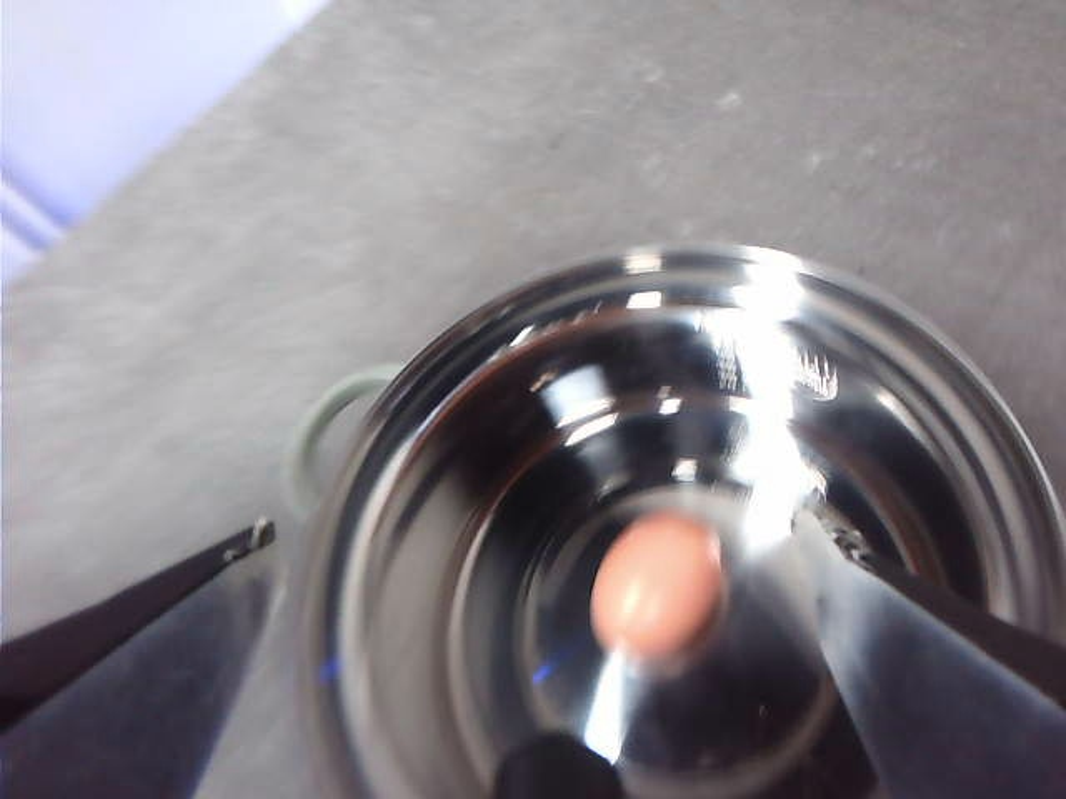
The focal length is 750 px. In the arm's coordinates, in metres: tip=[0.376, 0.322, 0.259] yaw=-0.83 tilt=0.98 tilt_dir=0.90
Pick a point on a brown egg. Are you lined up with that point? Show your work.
Brown egg: at (657, 590)
Spot straight below the gripper: (657, 736)
Offset right in the image: about 0.008 m
Offset up in the image: about 0.040 m
Image right, in the arm's axes = (cos(yaw), sin(yaw)) = (cos(-0.83), sin(-0.83)) = (0.675, -0.738)
Image up, in the arm's axes = (-sin(yaw), cos(yaw)) = (0.738, 0.675)
Move = offset right * image right + offset up * image up = 0.008 * (0.675, -0.738) + 0.040 * (0.738, 0.675) = (0.035, 0.021) m
Target = tip + move = (0.376, 0.322) + (0.035, 0.021) = (0.411, 0.343) m
Distance to move = sqrt(0.035^2 + 0.021^2) = 0.041 m
Lined up (within 0.02 m)? 0.041 >= 0.02, so no
